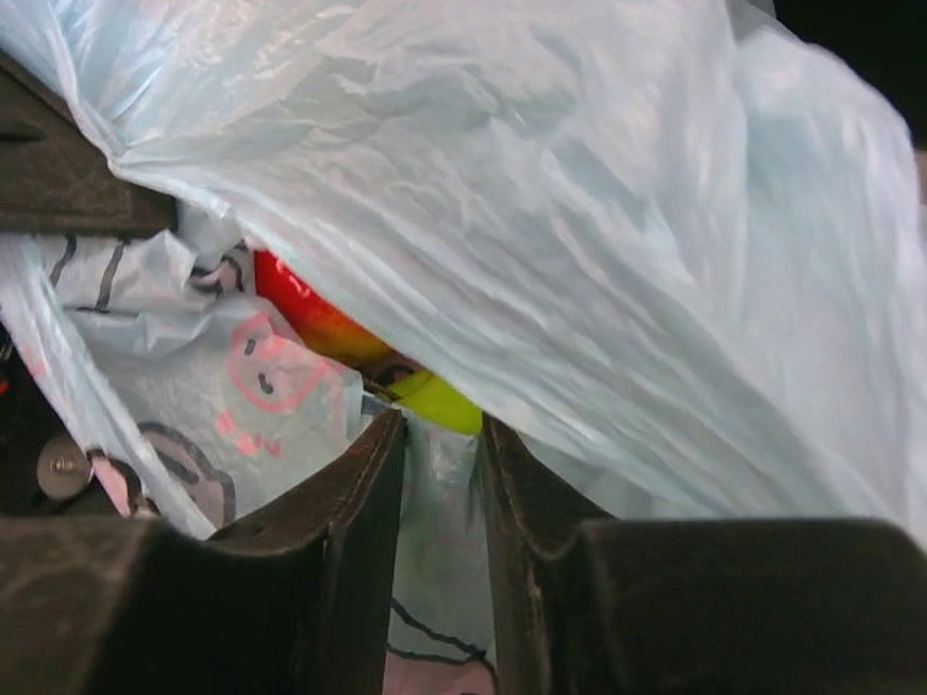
Robot self-check: advance 8.4 millimeters in gripper direction; still short of the red fruit? Yes.
Does the ray from the fingers go within 50 millimeters of the red fruit? Yes.
